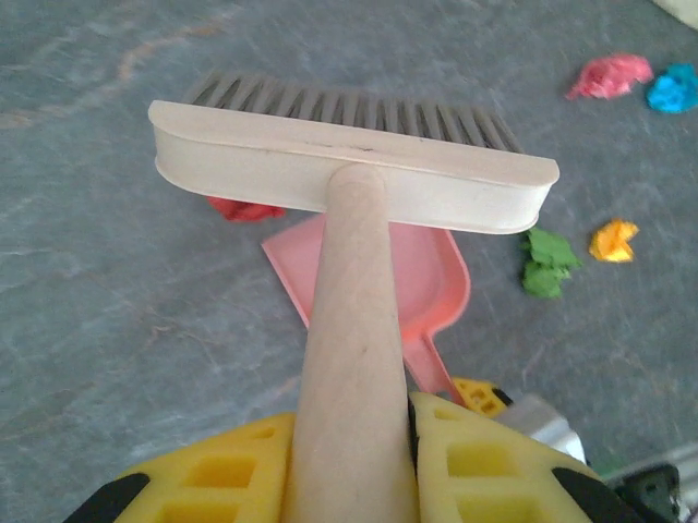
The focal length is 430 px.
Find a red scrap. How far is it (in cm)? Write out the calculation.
Pixel: (606, 76)
Edge pixels: (573, 86), (651, 66)
Span in the image = √((651 − 573)² + (86 − 66)²) = 81 px
Actual span ≈ 7.6 cm
Depth = focal length × actual span / span in the image = 430 × 7.6 / 81 = 40.3 cm
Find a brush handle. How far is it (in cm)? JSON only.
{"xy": [352, 471], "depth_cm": 6.8}
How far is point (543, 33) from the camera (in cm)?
39.1
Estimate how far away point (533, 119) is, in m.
0.395
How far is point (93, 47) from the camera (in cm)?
28.1
